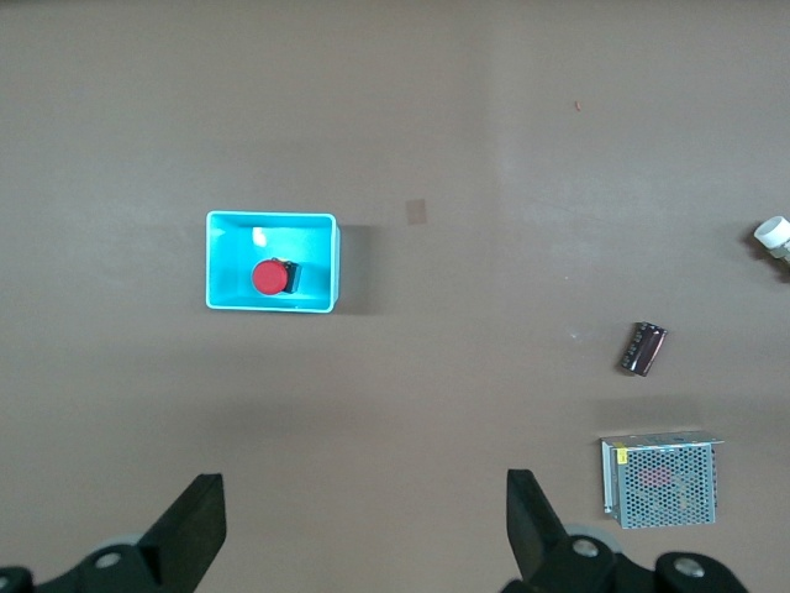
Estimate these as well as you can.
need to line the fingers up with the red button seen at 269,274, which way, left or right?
Left
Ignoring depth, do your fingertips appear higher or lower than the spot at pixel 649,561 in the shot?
Higher
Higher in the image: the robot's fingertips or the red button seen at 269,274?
The red button seen at 269,274
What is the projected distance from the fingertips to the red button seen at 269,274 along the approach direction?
36.0 cm
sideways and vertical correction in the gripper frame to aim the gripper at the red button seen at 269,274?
Left 13.0 cm, up 6.0 cm
